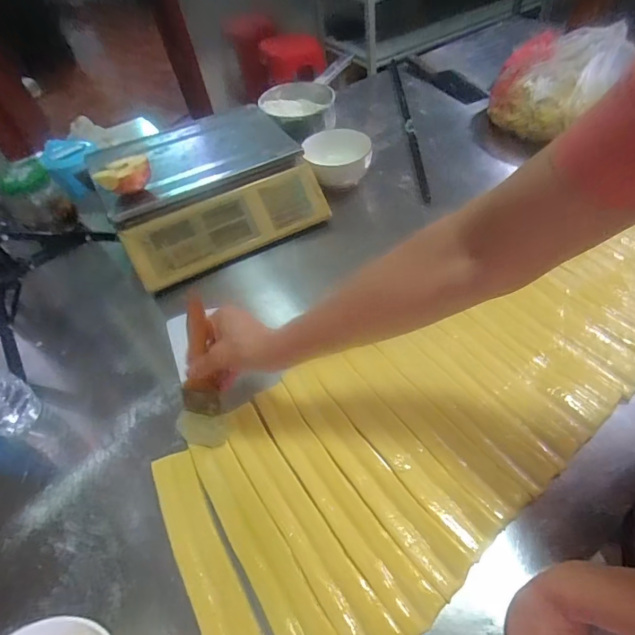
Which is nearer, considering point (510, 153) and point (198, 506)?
point (198, 506)

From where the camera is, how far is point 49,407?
0.614 metres

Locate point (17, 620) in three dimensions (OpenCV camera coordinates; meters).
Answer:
(-0.291, 0.299, 0.440)

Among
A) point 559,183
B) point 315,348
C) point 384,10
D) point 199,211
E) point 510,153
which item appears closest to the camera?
point 559,183

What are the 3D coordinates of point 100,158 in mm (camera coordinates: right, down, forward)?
(-393, -290, 836)

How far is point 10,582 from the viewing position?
468 mm

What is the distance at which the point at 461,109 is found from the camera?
1.004 m

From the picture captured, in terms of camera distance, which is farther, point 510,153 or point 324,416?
point 510,153

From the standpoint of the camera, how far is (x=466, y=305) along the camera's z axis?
14.25 inches

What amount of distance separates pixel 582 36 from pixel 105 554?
3.974ft

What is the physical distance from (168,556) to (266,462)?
13.6cm

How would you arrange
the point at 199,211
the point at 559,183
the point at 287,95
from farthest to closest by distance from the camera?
1. the point at 287,95
2. the point at 199,211
3. the point at 559,183

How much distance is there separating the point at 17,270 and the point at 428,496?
0.691 meters

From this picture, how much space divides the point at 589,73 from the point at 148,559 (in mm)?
1106

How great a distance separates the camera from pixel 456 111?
3.286ft

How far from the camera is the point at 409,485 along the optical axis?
0.457 meters

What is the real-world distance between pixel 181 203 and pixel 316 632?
2.028 ft

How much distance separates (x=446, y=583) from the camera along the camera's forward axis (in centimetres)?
38.8

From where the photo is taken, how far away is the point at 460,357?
1.817ft

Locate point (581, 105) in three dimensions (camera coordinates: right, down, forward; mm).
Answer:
(537, -429, 821)

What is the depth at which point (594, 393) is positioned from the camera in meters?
0.486

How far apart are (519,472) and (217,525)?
33.6 centimetres

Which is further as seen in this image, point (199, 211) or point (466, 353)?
point (199, 211)
